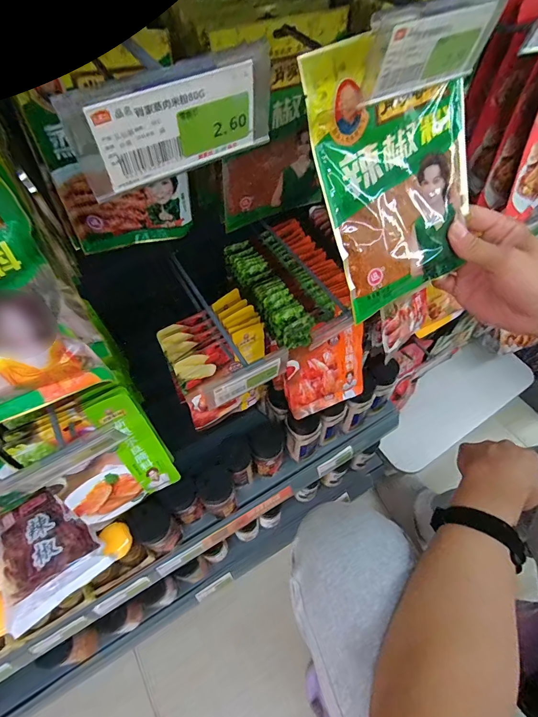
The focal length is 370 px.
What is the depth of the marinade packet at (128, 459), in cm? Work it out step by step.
Opposite edges: (66, 409), (128, 509)
True size ≈ 13.6 cm
Size in pixels = √((128 - 66)² + (509 - 409)²) = 118 px
Distance from the camera = focal length × true size / size in pixels = 370 × 13.6 / 118 = 42.6 cm
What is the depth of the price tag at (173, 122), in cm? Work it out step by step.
Opposite edges: (71, 150), (270, 84)
True size ≈ 10.2 cm
Size in pixels = √((270 - 71)² + (150 - 84)²) = 210 px
Distance from the camera = focal length × true size / size in pixels = 370 × 10.2 / 210 = 18.0 cm
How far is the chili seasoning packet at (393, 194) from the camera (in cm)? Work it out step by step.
Opposite edges: (368, 31), (424, 286)
True size ≈ 20.6 cm
Size in pixels = √((424 - 368)² + (286 - 31)²) = 261 px
Distance from the camera = focal length × true size / size in pixels = 370 × 20.6 / 261 = 29.2 cm
